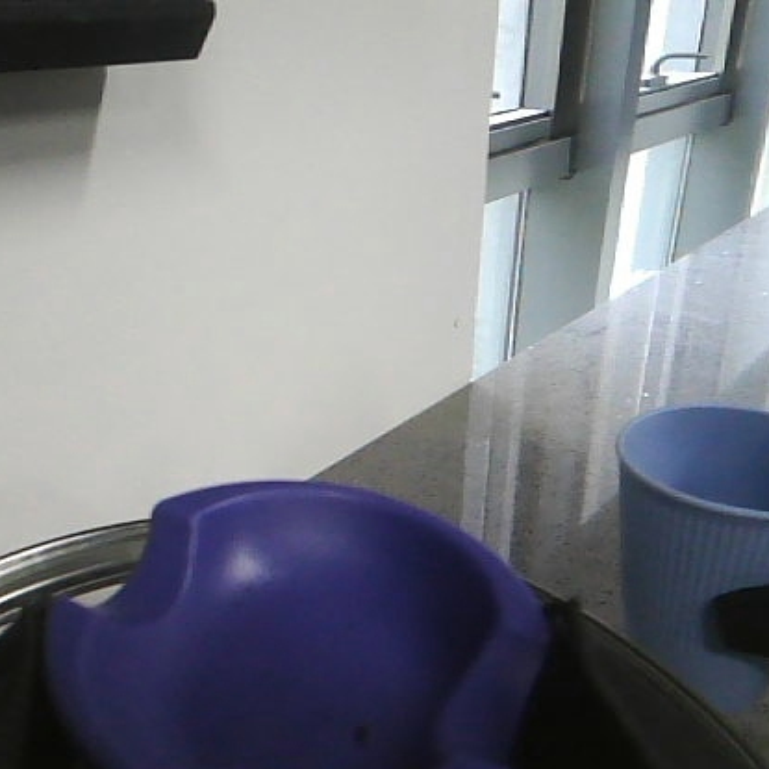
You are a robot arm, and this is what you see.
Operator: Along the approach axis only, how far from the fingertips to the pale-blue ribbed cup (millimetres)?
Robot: 185 millimeters
